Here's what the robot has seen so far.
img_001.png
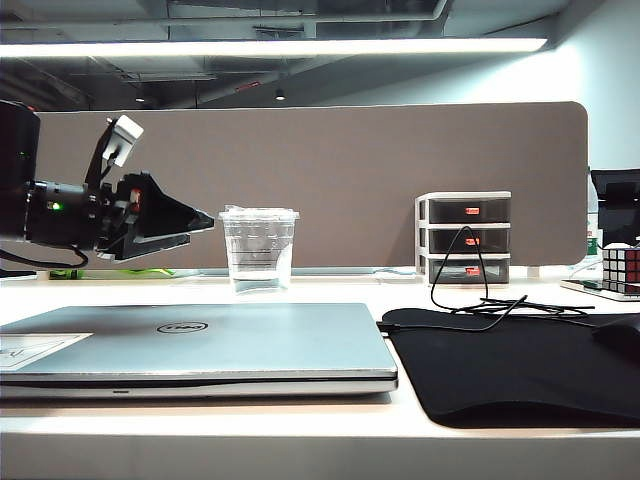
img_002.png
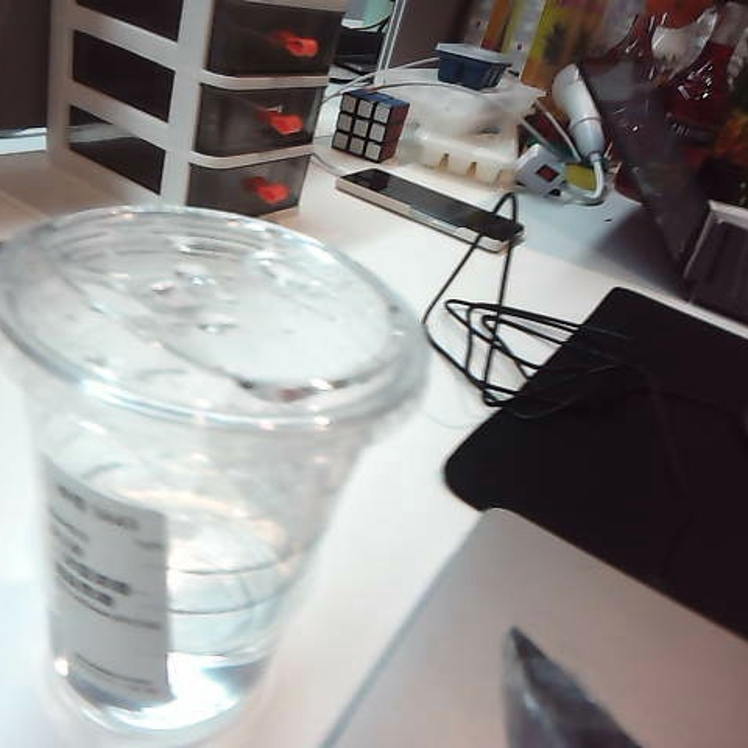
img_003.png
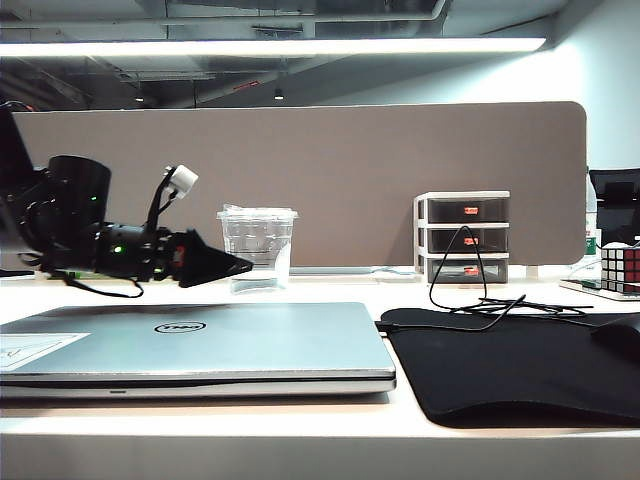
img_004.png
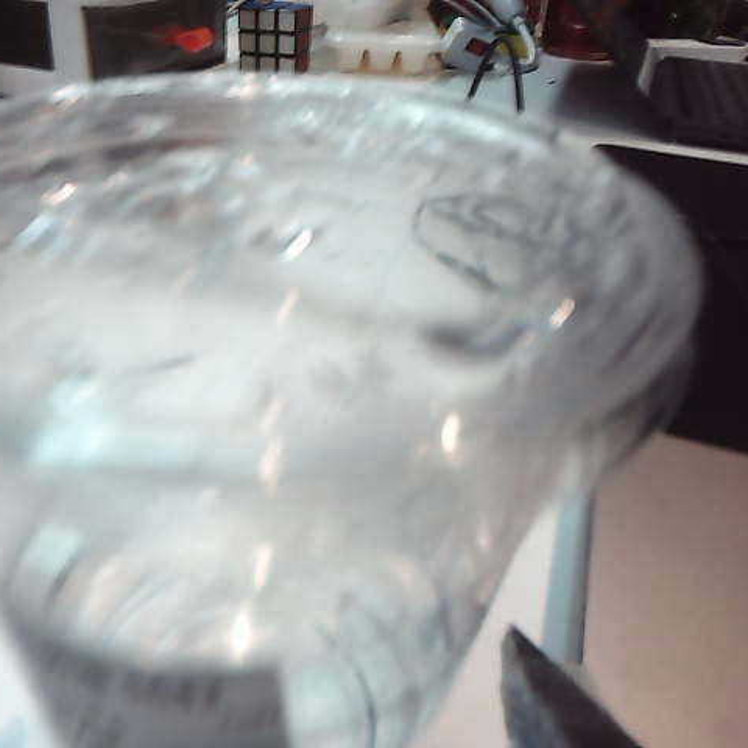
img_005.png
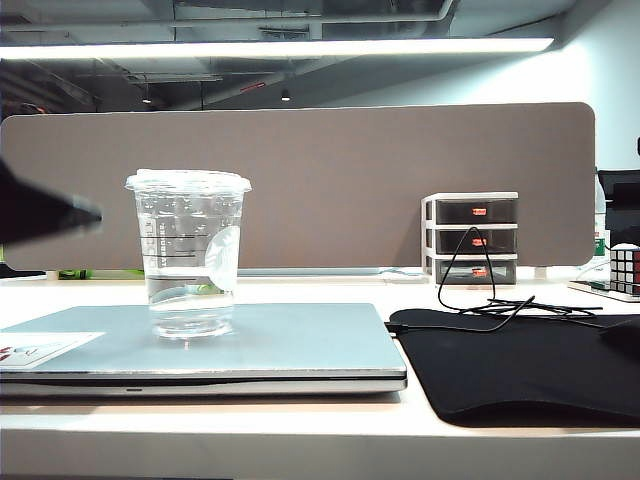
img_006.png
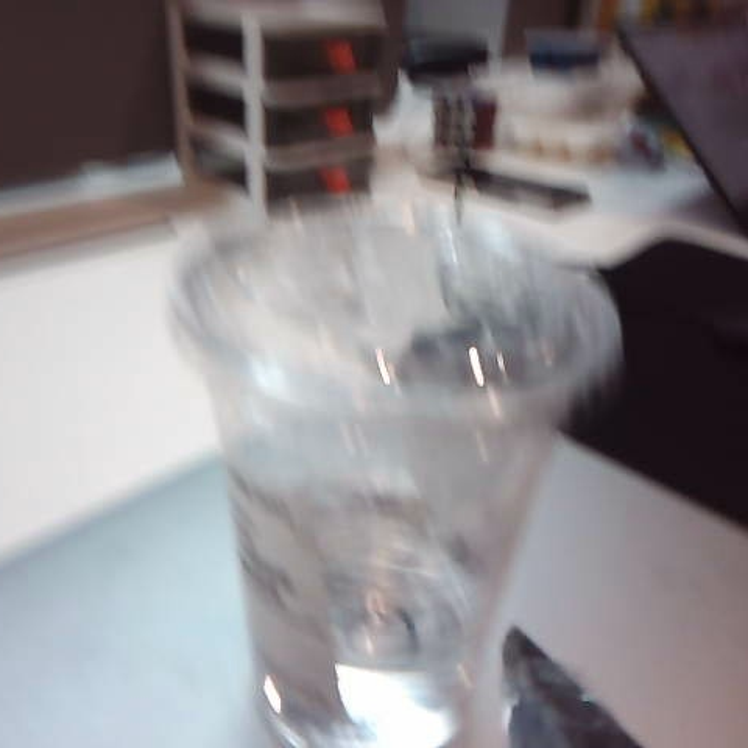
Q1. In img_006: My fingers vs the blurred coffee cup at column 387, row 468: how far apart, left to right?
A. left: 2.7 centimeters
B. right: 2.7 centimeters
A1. B.

